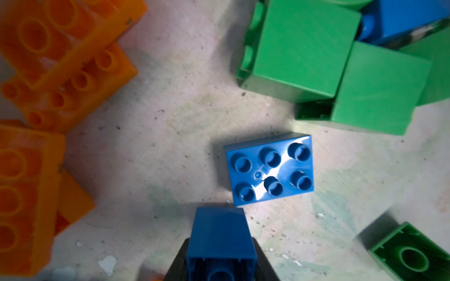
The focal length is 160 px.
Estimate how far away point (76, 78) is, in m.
0.080
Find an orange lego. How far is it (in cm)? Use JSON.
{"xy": [54, 33], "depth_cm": 6.9}
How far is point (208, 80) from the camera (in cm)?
9.3
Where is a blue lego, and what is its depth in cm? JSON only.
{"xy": [271, 163], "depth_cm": 8.5}
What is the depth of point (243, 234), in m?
0.083
